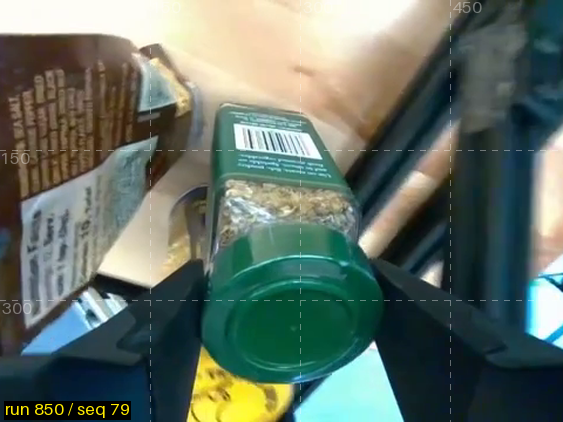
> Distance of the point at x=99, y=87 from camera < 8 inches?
Yes
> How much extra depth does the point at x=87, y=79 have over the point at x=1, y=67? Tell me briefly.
About 0.8 inches.
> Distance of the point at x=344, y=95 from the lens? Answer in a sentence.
The point at x=344, y=95 sits about 7.4 inches away.
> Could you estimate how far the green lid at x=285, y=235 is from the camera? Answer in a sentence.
I'd say 3.6 inches.
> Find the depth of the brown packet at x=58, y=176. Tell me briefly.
Estimated at 3.4 inches.
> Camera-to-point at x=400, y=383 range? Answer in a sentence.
It's roughly 3.8 inches from the lens.
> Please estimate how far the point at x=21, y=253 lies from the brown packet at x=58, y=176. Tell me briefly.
Looks like 0.8 inches.
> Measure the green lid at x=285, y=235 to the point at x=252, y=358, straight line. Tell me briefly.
Looks like 1.2 inches.
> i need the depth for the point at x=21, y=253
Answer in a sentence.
It's about 3.3 inches away.
